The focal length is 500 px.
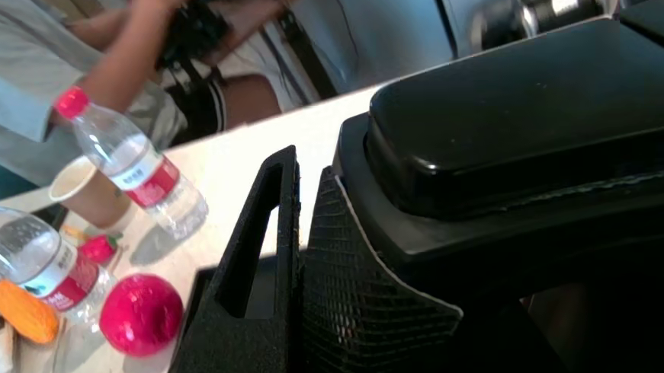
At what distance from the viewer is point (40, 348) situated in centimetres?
57.4

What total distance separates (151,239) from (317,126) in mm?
259

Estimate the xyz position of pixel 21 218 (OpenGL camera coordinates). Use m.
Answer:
(-0.303, -0.031, -0.465)

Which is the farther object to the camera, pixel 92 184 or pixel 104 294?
pixel 92 184

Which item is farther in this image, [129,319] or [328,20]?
[328,20]

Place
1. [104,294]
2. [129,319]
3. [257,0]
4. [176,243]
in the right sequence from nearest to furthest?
[129,319], [104,294], [176,243], [257,0]

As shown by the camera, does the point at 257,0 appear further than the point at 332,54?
No

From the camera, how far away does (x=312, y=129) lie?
2.039ft

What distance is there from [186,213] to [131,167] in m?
0.092

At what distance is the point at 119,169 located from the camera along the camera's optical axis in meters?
0.527

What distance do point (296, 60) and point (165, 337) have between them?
45.73 inches

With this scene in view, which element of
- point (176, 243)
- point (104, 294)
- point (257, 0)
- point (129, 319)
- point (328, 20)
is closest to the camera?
point (129, 319)

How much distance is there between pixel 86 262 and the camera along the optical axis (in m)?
0.512

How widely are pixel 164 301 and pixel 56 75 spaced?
44.8 cm

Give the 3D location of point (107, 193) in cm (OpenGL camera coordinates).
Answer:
(-29.9, -1.0, -64.5)

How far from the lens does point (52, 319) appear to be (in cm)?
56.9

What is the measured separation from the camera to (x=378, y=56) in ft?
6.385

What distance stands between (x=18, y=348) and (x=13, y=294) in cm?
6.8

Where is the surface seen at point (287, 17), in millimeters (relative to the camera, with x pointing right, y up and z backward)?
(-129, 491, -1439)

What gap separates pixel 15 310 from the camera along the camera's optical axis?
576 mm

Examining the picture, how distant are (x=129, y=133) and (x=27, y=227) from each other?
139 millimetres

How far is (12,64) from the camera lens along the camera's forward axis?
2.295ft

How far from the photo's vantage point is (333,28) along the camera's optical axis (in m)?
1.805
